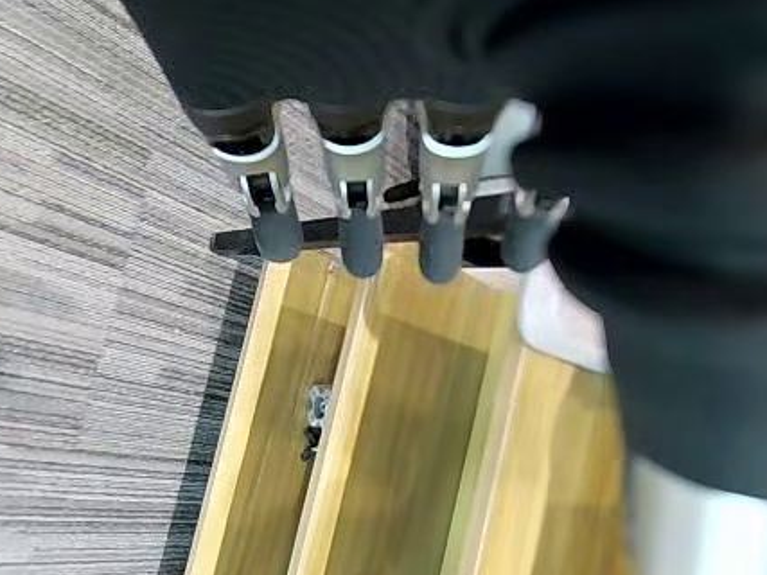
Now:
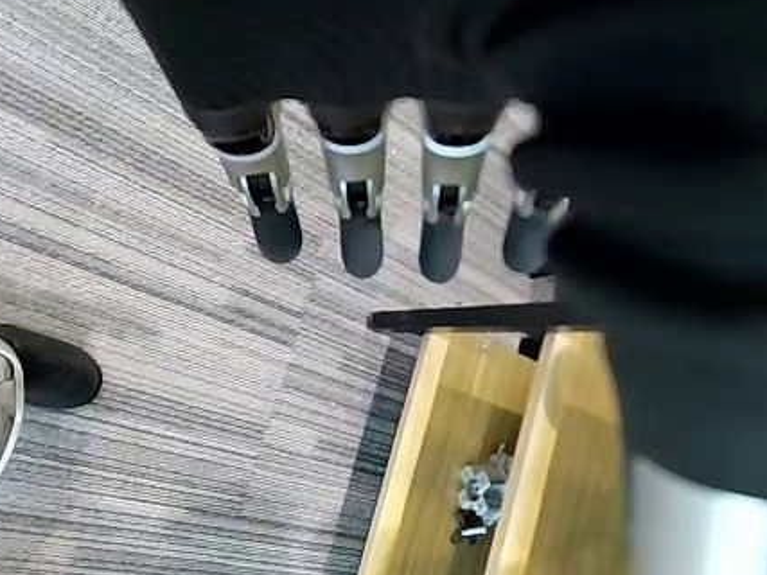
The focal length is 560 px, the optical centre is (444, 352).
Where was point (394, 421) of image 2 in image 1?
[239, 346]
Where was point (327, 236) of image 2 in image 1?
[157, 150]
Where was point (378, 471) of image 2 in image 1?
[227, 397]
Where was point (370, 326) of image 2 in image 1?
[214, 248]
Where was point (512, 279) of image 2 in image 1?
hidden
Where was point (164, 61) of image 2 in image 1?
on the gripper
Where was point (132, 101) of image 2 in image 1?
out of view
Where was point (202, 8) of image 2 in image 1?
on the gripper
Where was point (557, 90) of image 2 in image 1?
on the gripper
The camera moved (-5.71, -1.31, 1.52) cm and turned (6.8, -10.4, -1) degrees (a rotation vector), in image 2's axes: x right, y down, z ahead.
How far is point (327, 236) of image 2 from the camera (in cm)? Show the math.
In image 1: (157, 150)
Lens distortion: small
Corrected for the turn = (157, 150) rotated by (-6.8, 10.4, 1) degrees = (285, 230)
Parallax in x = 285 - 327 = -42 px
Pixels from centre = 285 - 444 = -159 px
Depth = (focal length * move right - pixels from centre * move ahead) / parallax = (560 * (-5.71) - (-159) * 1.52) / (-42) = (-3197.6 - (-241.68)) / (-42) = -2955.92 / (-42) = 70.4 cm
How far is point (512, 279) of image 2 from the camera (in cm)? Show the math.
In image 1: hidden, so can't triangulate
Depth ≈ 92.7 cm
